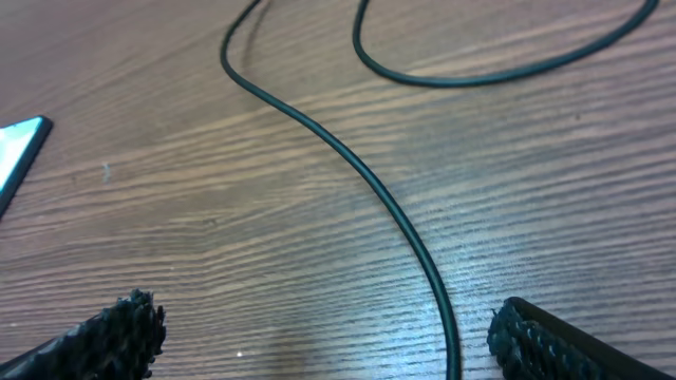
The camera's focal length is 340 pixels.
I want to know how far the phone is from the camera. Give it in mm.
298 mm
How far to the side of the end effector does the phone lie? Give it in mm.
left: 276 mm
